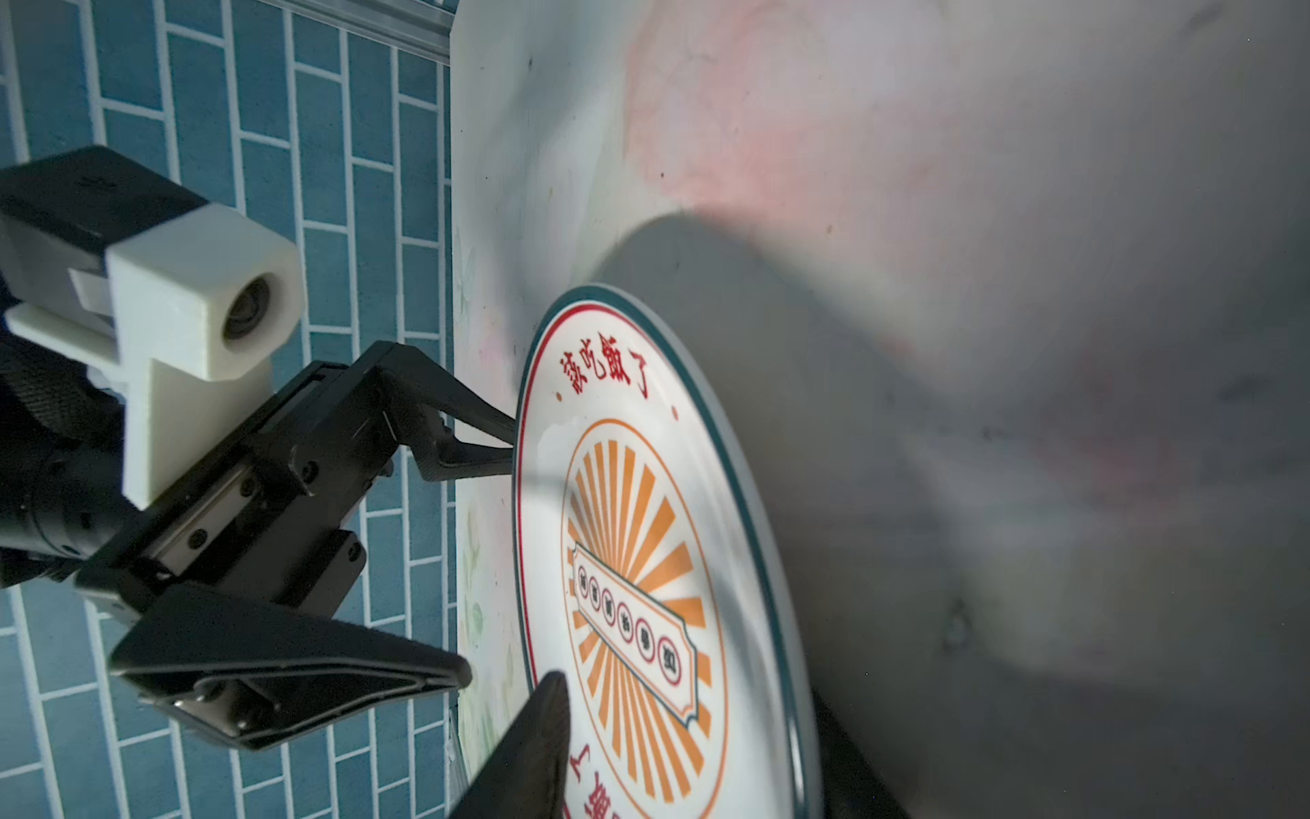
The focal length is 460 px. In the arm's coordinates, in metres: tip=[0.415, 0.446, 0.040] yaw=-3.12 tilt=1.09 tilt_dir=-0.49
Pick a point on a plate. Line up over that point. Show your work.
Plate: at (652, 587)
Spot straight below the gripper: (695, 674)
Gap right in the picture: about -0.023 m
Gap up in the picture: about 0.010 m
Picture right, in the arm's axes = (cos(yaw), sin(yaw)) = (cos(-3.12), sin(-3.12)) = (-1.000, -0.022)
Picture up, in the arm's axes = (-sin(yaw), cos(yaw)) = (0.022, -1.000)
Move = gap right * picture right + gap up * picture up = -0.023 * (-1.000, -0.022) + 0.010 * (0.022, -1.000) = (0.023, -0.009) m
Target = tip + move = (0.415, 0.446) + (0.023, -0.009) = (0.438, 0.437) m
Length of the move = sqrt(0.023^2 + (-0.009)^2) = 0.025 m
Already lined up (within 0.02 m)? 0.025 >= 0.02, so no
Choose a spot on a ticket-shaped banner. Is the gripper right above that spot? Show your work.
Ticket-shaped banner: at (634, 624)
Spot straight below the gripper: (695, 674)
Gap right in the picture: about -0.032 m
Gap up in the picture: about -0.002 m
Picture right, in the arm's axes = (cos(yaw), sin(yaw)) = (cos(-3.12), sin(-3.12)) = (-1.000, -0.022)
Picture up, in the arm's axes = (-sin(yaw), cos(yaw)) = (0.022, -1.000)
Move = gap right * picture right + gap up * picture up = -0.032 * (-1.000, -0.022) + (-0.002) * (0.022, -1.000) = (0.032, 0.003) m
Target = tip + move = (0.415, 0.446) + (0.032, 0.003) = (0.447, 0.449) m
Length of the move = sqrt(0.032^2 + 0.003^2) = 0.032 m
Lined up (within 0.02 m)? 0.032 >= 0.02, so no
